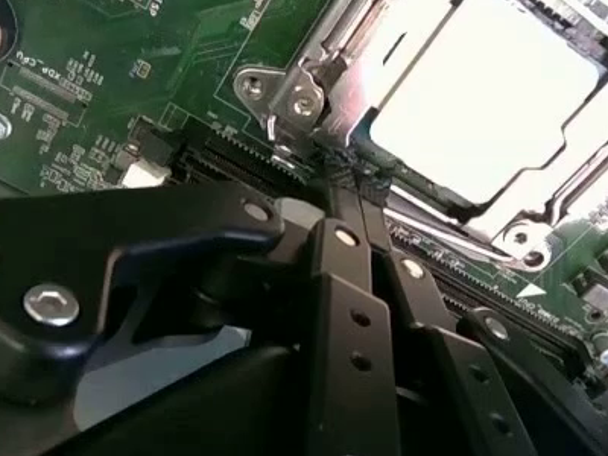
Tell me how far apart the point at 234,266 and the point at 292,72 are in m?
0.058

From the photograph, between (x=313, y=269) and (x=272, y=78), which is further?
(x=272, y=78)

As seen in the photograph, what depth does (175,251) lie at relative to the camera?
9.5 cm

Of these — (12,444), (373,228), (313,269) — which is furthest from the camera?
(373,228)

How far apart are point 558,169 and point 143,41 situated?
0.108 m

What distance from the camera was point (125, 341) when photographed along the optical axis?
0.321ft

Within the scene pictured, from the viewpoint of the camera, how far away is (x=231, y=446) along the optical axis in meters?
0.069

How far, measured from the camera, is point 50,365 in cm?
6.7

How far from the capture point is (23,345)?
6.5 centimetres

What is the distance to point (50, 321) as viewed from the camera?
0.069 meters

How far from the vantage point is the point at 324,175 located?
0.148 metres

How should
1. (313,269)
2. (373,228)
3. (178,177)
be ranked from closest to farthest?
(313,269), (373,228), (178,177)

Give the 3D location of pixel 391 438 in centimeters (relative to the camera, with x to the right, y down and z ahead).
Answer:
(1.0, 2.5, 7.1)

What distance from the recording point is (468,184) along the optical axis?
15.5cm

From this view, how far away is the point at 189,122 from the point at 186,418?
0.098m

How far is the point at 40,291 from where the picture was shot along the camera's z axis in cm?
7.2

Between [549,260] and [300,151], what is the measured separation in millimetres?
81

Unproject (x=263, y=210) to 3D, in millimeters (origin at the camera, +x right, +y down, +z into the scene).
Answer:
(-8, -3, 115)

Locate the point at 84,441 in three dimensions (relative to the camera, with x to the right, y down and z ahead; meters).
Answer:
(-0.023, 0.022, 0.062)

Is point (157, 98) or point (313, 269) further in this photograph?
point (157, 98)

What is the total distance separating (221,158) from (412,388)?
8.1cm

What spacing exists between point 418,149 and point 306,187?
0.100ft
